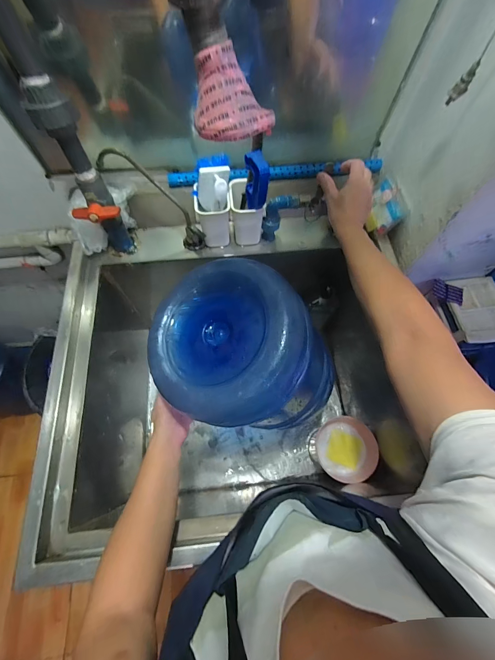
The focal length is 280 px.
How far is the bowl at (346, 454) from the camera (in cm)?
70.5
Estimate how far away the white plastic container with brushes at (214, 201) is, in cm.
58.6
